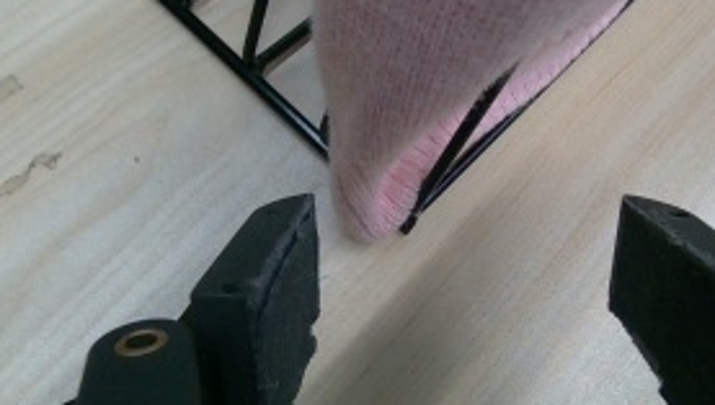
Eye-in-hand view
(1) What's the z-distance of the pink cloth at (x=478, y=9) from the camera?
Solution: 0.072 m
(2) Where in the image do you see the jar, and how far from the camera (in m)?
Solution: Jar not visible
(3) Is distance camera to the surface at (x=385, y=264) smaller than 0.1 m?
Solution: No
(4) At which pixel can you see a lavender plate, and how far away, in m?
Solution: Not in frame
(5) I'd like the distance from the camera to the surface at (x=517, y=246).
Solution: 0.154 m
